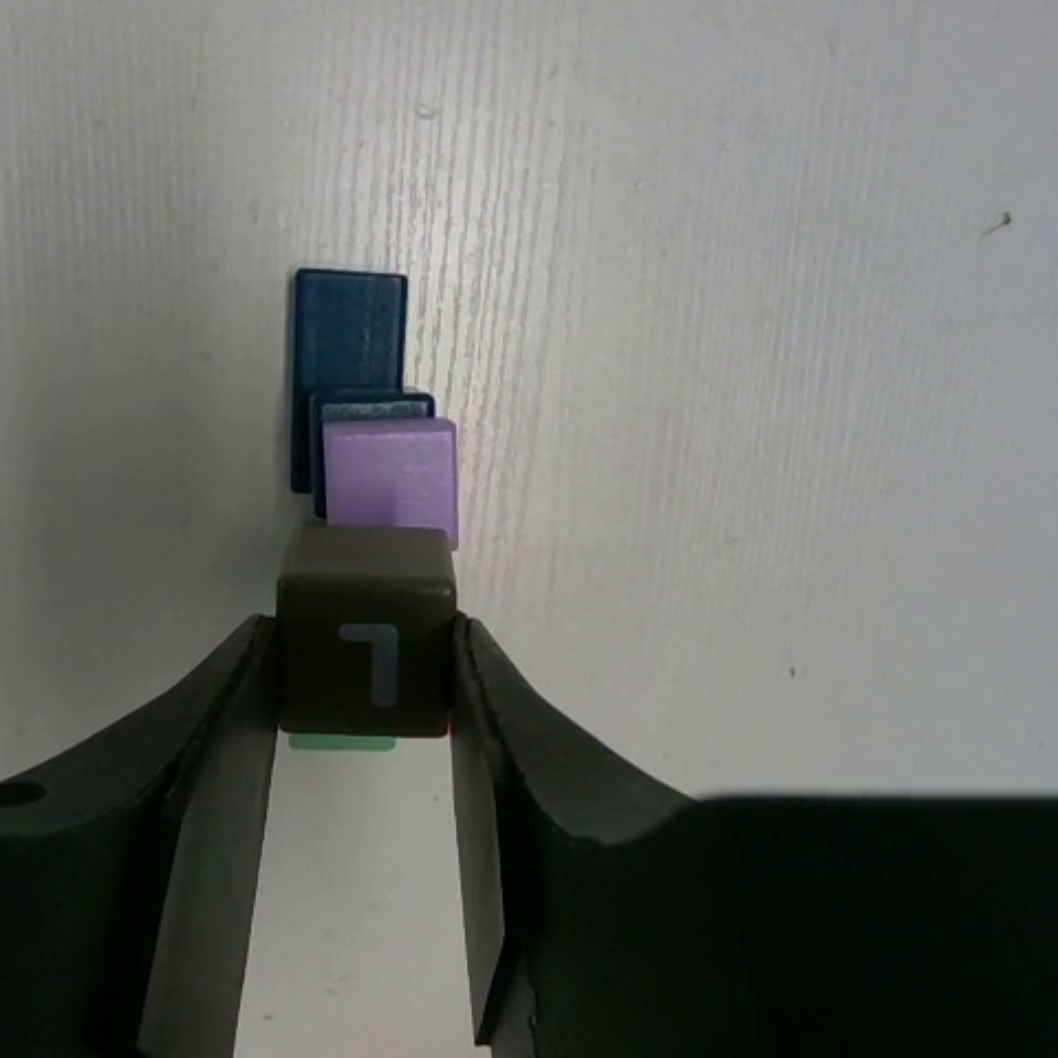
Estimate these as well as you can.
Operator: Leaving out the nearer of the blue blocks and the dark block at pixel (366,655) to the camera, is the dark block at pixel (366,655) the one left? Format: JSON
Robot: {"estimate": "no"}
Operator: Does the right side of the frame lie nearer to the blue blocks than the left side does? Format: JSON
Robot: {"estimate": "no"}
